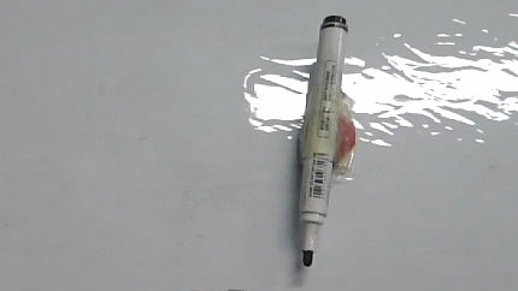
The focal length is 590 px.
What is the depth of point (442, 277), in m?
0.30
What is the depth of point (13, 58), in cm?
35.1
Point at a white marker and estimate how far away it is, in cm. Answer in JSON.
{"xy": [321, 135], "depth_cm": 30.4}
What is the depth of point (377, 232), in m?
0.31
